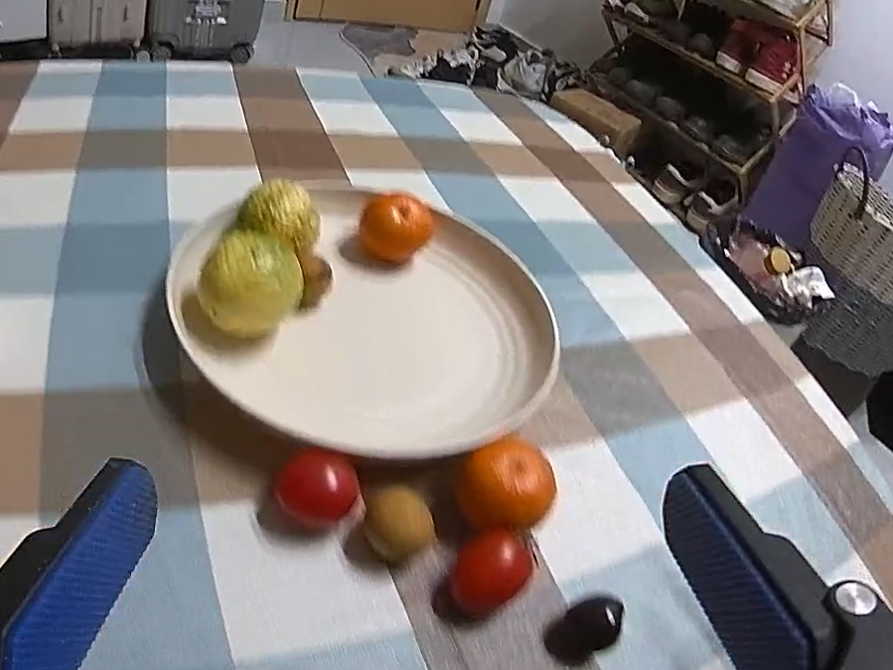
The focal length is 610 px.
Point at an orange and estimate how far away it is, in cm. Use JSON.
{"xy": [395, 226], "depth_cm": 40.1}
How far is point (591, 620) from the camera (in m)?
0.233
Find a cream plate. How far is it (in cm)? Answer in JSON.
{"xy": [406, 361], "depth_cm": 35.0}
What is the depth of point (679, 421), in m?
0.370
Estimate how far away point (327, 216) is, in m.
0.430
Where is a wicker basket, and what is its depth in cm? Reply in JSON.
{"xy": [882, 260], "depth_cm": 99.3}
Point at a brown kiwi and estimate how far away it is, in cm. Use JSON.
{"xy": [397, 522], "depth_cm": 24.6}
